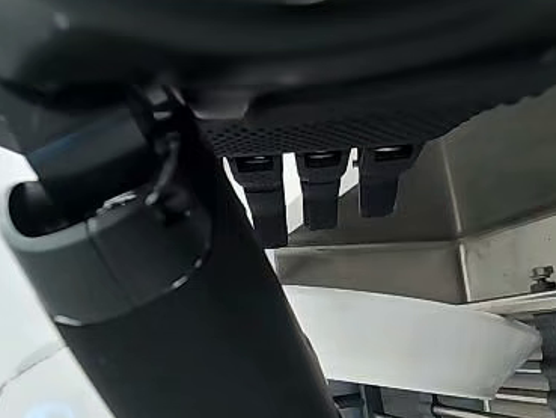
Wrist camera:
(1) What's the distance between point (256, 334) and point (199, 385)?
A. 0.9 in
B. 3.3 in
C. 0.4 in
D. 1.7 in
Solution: C
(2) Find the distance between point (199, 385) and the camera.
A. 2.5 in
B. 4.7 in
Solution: A
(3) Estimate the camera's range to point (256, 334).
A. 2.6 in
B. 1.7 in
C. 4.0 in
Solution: A
